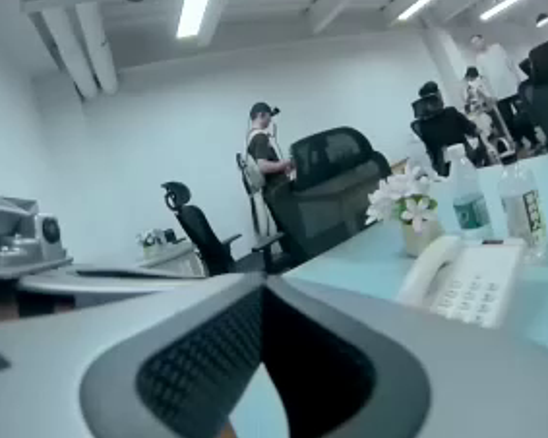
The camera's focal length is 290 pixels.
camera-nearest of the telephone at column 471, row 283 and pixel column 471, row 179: the telephone at column 471, row 283
